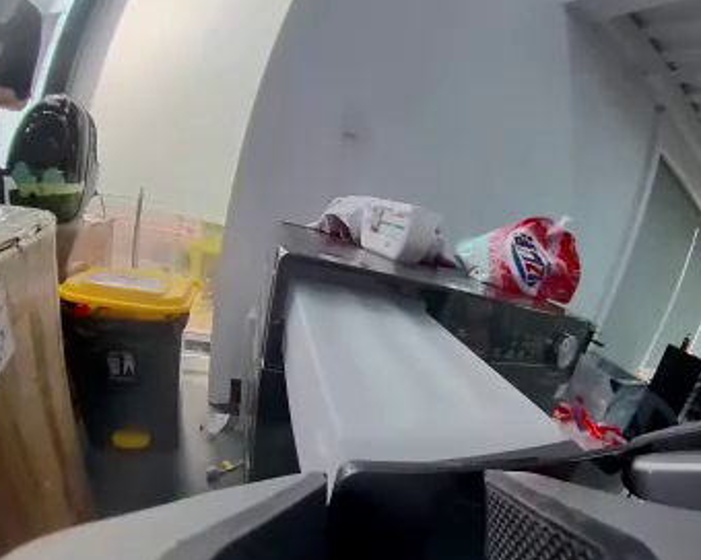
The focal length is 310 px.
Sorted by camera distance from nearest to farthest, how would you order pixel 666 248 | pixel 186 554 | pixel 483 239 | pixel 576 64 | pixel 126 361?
pixel 186 554
pixel 483 239
pixel 126 361
pixel 576 64
pixel 666 248

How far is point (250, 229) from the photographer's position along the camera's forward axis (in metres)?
1.144

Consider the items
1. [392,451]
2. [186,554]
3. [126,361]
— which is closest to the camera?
[186,554]

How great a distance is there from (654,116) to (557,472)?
2814 millimetres

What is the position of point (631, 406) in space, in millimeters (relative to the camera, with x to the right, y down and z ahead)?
(1675, 730, 1289)

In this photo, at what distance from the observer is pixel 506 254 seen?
23.17 inches

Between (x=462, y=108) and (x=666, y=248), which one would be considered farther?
(x=666, y=248)

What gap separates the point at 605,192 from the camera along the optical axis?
1.526 metres

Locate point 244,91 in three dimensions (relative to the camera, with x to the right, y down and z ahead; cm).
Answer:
(-47.5, -82.0, 126.7)

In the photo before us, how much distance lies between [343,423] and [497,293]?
0.416 m

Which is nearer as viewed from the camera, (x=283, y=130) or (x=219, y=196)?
(x=283, y=130)

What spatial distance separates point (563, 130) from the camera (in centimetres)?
135.0

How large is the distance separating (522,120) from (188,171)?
5.027ft

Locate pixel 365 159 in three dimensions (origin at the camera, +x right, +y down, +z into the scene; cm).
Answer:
(5.2, -47.1, 119.0)

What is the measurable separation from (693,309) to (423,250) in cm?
471.9

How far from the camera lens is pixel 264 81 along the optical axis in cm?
102.4

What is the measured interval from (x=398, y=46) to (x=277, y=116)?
0.553 metres

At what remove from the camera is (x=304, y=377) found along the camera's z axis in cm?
21.7

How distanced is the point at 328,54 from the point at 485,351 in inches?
46.32

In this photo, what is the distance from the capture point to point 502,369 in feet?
1.379

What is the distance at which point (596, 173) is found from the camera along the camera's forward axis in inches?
58.10

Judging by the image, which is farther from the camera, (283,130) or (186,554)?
(283,130)

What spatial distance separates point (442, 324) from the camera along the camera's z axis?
378 millimetres
